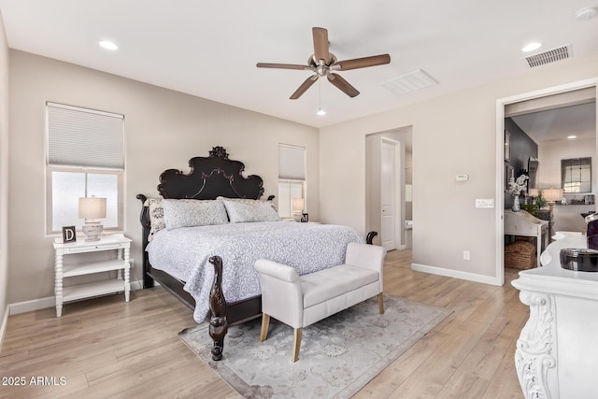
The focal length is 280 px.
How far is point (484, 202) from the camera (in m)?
3.926
